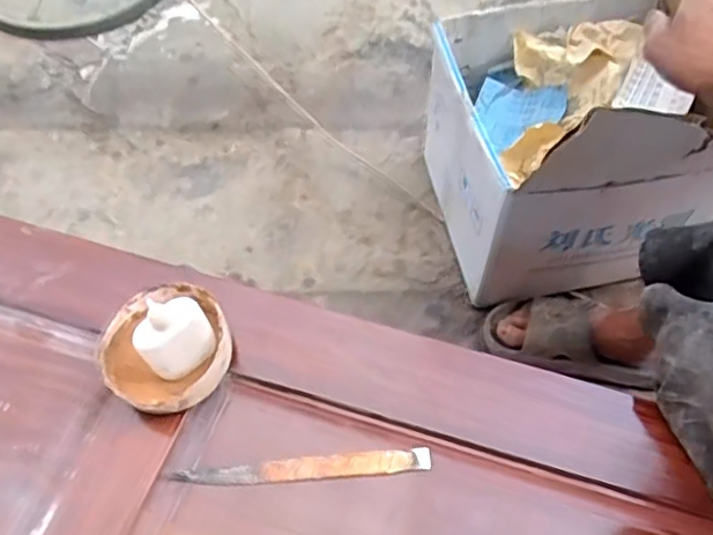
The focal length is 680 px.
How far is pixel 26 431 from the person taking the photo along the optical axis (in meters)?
0.548

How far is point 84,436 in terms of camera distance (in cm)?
54.5

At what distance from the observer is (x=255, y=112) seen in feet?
4.586

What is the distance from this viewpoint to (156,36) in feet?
5.162

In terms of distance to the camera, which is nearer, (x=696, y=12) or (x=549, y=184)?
(x=696, y=12)

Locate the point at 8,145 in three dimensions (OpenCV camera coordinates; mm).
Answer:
(-645, -228, 1338)

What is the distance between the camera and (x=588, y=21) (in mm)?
1019

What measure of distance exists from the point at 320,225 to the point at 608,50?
1.785ft

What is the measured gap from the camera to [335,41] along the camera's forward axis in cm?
155.2

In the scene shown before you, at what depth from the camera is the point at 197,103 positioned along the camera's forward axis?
1430 mm

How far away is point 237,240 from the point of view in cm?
117.7

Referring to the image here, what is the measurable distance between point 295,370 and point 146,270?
167 millimetres

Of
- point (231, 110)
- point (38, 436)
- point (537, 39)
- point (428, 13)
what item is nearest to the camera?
point (38, 436)

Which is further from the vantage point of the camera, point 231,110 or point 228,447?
point 231,110

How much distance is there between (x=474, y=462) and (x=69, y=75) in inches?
49.54

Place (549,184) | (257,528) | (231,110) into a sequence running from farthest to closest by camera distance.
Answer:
(231,110) → (549,184) → (257,528)

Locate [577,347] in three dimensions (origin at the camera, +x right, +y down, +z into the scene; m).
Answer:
(0.313, 0.113, 0.942)

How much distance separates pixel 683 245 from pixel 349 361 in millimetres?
310

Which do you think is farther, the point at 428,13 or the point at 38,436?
the point at 428,13

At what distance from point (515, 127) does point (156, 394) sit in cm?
66.6

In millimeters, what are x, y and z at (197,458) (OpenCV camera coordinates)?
(-122, 147, 535)

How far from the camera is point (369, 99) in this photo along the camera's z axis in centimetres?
143.8

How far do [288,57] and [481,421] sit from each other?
3.889 feet
